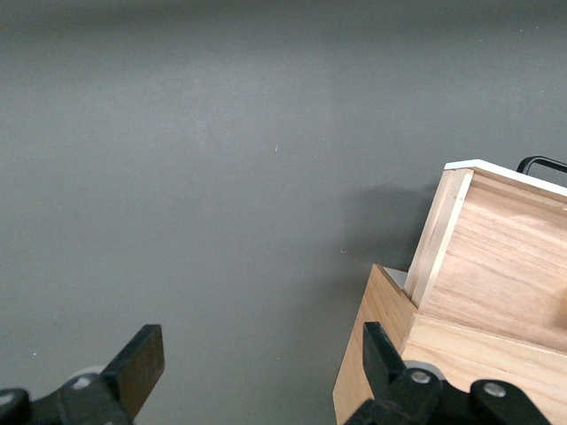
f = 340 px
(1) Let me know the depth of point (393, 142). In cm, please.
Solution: 55 cm
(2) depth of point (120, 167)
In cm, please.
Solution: 57 cm
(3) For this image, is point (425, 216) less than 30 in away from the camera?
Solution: yes
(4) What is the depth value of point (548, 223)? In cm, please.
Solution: 45 cm
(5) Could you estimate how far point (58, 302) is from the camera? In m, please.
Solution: 0.62 m
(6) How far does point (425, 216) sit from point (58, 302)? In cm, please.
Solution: 67 cm
